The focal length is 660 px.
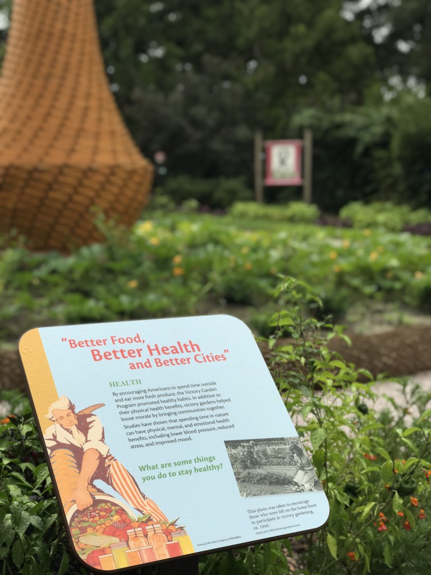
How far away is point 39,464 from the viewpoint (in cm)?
152

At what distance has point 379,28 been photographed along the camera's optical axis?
84.5 ft

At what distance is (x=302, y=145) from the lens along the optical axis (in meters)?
15.1

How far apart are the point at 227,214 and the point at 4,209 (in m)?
9.71

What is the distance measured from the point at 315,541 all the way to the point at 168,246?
146 inches

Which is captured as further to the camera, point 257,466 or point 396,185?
point 396,185

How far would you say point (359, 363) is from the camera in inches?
127

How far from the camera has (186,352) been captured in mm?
1341

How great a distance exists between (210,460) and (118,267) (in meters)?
3.58

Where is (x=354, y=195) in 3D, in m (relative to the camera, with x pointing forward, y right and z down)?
(15.83, 3.36, -2.21)

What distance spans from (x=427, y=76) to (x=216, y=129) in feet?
31.2

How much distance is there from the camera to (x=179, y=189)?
1642 cm

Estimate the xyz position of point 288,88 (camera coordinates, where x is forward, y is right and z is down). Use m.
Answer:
(22.98, 2.54, -6.96)

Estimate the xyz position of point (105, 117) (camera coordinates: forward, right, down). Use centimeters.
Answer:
(555, -93, -144)

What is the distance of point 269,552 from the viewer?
128cm

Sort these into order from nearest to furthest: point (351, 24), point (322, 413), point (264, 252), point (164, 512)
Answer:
point (164, 512), point (322, 413), point (264, 252), point (351, 24)

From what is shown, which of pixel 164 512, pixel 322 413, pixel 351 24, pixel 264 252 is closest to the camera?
pixel 164 512

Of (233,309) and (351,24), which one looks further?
(351,24)

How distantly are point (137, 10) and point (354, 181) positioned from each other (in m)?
10.5

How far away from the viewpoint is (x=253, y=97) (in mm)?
20141

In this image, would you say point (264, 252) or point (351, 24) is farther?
point (351, 24)

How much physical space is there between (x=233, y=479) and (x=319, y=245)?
5113 millimetres

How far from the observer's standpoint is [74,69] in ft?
18.1
